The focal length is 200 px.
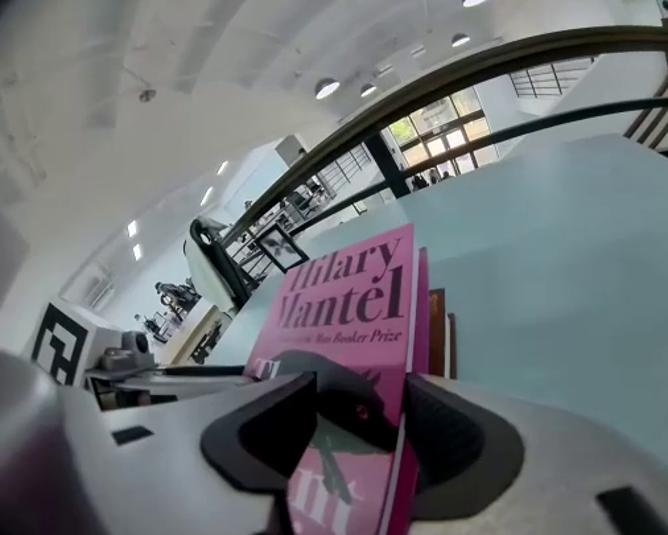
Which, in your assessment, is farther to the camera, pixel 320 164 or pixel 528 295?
pixel 320 164

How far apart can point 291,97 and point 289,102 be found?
8.25 inches

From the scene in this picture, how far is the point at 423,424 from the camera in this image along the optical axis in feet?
0.24

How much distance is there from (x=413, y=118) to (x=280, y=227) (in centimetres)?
723.3

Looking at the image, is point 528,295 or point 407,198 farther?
point 407,198

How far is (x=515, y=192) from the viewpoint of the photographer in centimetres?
26.2

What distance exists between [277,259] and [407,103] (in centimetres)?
61.9

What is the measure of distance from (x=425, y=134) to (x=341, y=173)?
3336mm

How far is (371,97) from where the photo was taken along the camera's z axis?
518.5cm

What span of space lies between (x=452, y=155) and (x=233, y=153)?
434.4cm

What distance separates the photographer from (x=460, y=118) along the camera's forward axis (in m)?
4.74

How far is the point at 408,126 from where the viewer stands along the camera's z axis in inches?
221.32

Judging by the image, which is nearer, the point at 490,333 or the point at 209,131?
the point at 490,333

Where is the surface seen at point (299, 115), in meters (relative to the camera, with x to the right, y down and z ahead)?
(-1.040, -4.126, 4.732)

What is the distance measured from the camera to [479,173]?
386mm

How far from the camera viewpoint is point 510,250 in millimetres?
198

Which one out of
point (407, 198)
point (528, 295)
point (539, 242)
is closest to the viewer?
point (528, 295)

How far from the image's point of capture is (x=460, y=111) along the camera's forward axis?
15.205 ft

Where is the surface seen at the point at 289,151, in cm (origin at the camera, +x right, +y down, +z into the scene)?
(-132.2, -333.3, 531.1)

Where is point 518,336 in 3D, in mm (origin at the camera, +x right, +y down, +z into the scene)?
(167, 62, 131)

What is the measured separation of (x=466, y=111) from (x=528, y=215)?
24.756 ft

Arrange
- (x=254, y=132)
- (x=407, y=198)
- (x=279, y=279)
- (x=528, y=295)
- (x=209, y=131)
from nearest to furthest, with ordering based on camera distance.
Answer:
(x=528, y=295) < (x=407, y=198) < (x=279, y=279) < (x=209, y=131) < (x=254, y=132)

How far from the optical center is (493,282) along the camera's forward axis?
0.616ft
